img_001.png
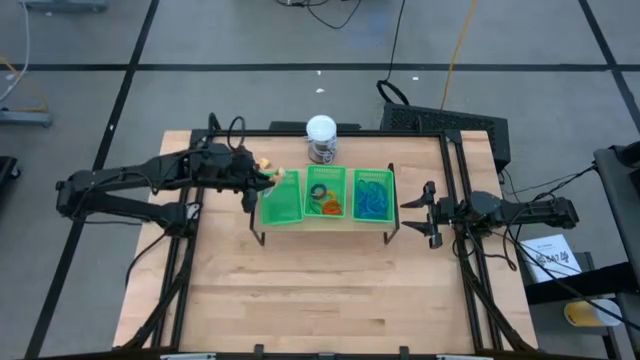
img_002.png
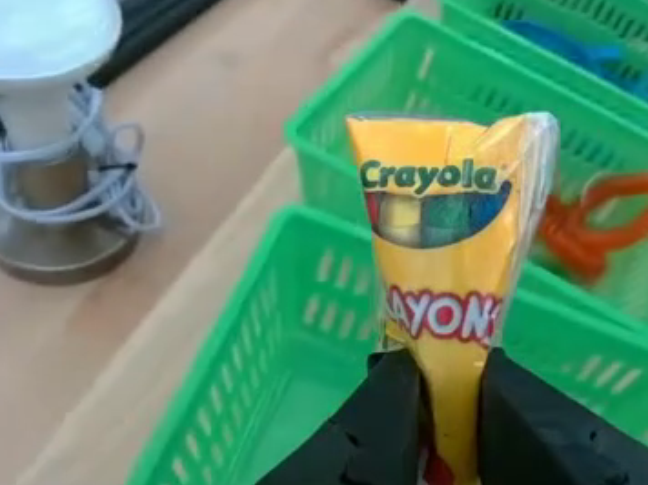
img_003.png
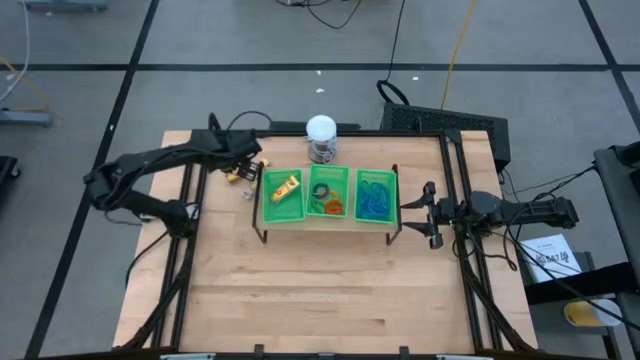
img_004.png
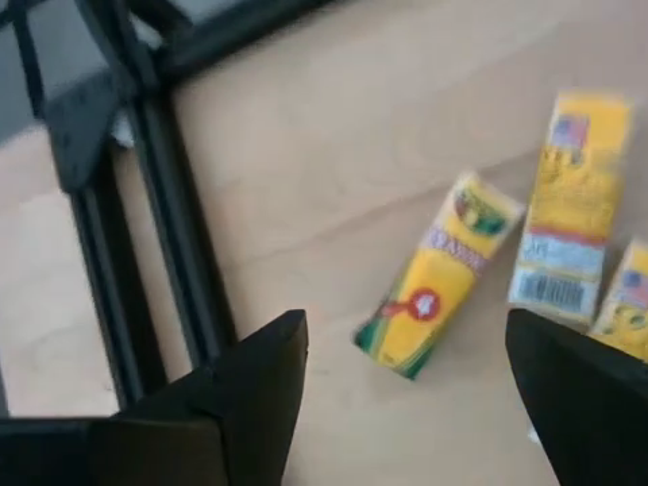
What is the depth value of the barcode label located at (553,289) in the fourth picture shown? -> Approx. 17.2 cm.
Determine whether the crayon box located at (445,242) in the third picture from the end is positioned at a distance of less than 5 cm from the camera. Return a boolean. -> False
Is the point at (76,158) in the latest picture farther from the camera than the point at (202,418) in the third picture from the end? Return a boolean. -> True
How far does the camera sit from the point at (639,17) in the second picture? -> Approx. 32.5 cm.
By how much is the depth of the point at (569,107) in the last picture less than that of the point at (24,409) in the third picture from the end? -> 15.8 cm.
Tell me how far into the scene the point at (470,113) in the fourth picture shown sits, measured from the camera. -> Approx. 20.3 cm.
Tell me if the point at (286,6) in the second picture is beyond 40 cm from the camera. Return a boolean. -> True
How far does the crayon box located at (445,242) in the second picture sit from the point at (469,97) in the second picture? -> Approx. 19.7 cm.
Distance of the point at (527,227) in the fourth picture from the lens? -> Approx. 17.8 cm.
